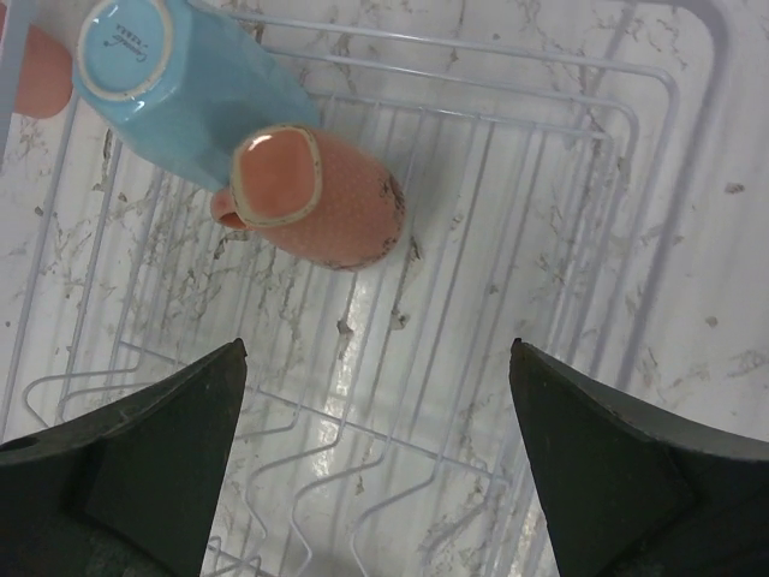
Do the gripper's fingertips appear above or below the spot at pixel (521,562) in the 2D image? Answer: The gripper's fingertips appear above the spot at pixel (521,562) in the 2D image.
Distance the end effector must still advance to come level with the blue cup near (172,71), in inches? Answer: 4.1 in along the approach axis.
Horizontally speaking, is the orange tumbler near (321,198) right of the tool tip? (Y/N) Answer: N
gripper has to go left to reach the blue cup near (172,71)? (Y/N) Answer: Y
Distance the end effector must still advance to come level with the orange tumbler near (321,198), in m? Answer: 0.072 m.
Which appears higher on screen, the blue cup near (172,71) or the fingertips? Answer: In the shot, the blue cup near (172,71) appears higher than the fingertips.
